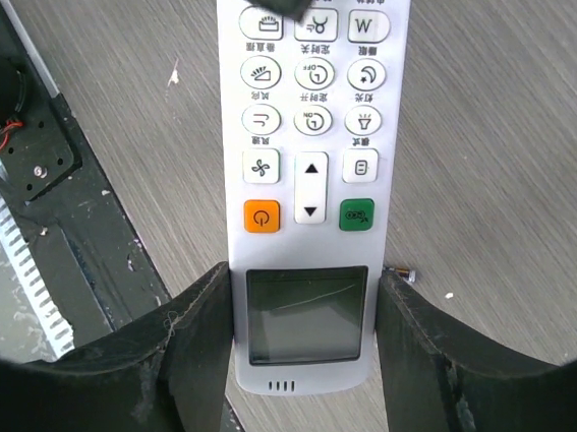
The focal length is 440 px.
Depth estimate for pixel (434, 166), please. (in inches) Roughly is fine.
about 12in
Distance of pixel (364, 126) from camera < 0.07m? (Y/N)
N
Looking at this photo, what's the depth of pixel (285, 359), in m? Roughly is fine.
about 0.14m
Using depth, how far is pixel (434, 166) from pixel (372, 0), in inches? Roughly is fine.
about 9in
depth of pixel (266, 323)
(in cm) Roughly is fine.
about 13cm
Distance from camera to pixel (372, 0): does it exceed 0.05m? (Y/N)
Y
